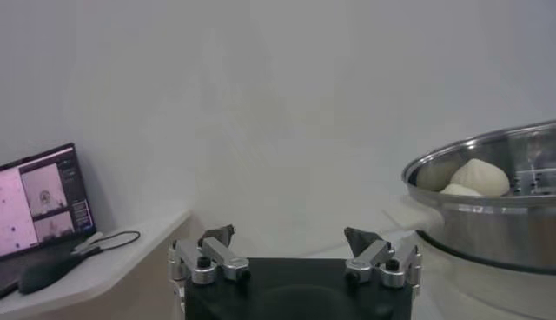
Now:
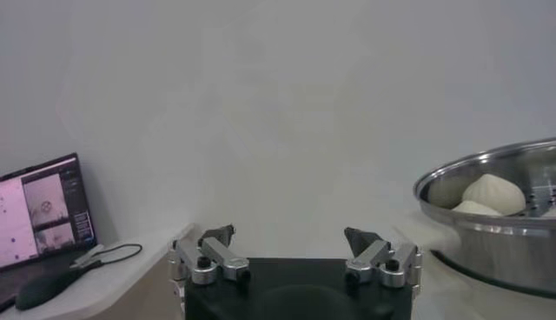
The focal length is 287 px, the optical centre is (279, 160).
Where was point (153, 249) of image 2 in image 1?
[151, 235]
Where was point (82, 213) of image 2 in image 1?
[81, 202]
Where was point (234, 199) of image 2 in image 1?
[230, 187]
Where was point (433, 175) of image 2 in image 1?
[422, 160]
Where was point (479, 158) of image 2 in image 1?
[467, 144]
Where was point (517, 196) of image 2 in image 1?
[502, 179]
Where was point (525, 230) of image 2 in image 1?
[504, 209]
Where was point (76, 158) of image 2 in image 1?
[72, 148]
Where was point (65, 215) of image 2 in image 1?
[64, 204]
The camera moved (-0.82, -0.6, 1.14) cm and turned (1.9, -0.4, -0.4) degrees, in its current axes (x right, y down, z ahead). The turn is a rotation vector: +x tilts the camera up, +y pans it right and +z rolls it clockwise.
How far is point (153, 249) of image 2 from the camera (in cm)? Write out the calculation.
Match in image 1: (151, 235)
Lens distortion: small
Without the rotation = (151, 235) rotated by (-1.9, 0.4, 0.4) degrees = (152, 244)
Disparity in y = 244 - 249 = -5 px, too small to triangulate
Depth ~ 60.4 cm
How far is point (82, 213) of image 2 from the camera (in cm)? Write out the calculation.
Match in image 1: (81, 202)
Lens distortion: small
Without the rotation = (81, 202) rotated by (-1.9, 0.4, 0.4) degrees = (83, 210)
Disparity in y = 210 - 213 = -3 px, too small to triangulate
Depth ~ 74.7 cm
